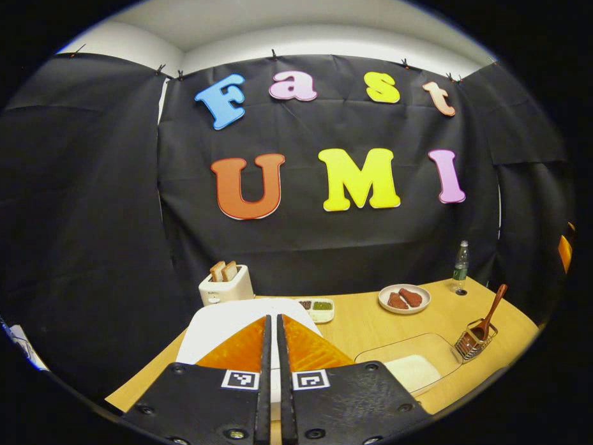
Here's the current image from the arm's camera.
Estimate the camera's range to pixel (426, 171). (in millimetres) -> 731 millimetres.
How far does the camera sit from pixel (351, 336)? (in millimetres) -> 446 millimetres.
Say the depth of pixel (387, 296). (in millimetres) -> 619 millimetres.
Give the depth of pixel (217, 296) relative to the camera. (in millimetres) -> 475 millimetres.
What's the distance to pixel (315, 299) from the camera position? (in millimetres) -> 679 millimetres.
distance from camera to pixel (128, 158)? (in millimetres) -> 552 millimetres.
